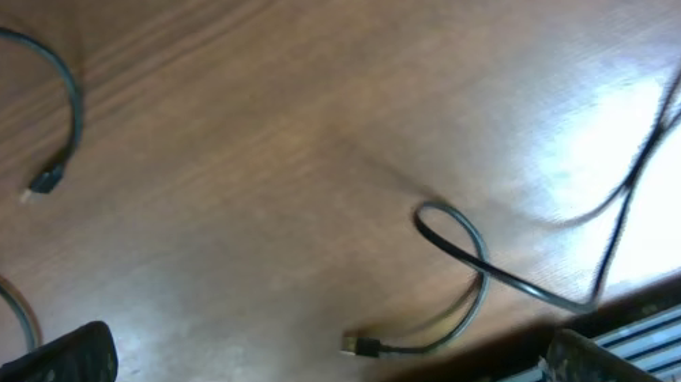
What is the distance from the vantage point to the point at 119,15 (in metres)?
0.281

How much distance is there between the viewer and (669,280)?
1.116 feet

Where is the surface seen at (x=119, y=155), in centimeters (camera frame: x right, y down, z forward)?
(-16.0, -2.6, 31.5)

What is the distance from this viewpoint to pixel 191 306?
1.181 feet

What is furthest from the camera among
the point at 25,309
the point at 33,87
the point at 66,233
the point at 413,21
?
the point at 25,309

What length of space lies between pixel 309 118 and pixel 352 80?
3.8cm

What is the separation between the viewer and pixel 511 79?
290 mm

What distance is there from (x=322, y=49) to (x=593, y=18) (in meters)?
0.170

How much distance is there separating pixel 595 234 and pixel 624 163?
2.19 inches

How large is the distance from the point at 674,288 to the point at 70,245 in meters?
0.473

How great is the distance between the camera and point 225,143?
0.310 metres

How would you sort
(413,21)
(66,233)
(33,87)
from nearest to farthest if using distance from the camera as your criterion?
(413,21), (33,87), (66,233)

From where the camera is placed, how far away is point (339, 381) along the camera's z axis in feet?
1.259

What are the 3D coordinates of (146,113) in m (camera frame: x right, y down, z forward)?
(-0.135, -0.054, 0.304)

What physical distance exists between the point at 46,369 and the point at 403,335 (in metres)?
0.322

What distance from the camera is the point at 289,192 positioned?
32.2 cm

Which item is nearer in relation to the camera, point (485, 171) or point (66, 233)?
point (485, 171)

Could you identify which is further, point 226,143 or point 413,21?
point 226,143

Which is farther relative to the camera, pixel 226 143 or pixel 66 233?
pixel 66 233

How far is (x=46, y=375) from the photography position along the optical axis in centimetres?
7.2

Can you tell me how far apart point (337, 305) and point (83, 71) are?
0.251 m

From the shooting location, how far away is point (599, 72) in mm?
286

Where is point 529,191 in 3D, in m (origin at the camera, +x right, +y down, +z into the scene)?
(0.134, 0.000, 0.317)
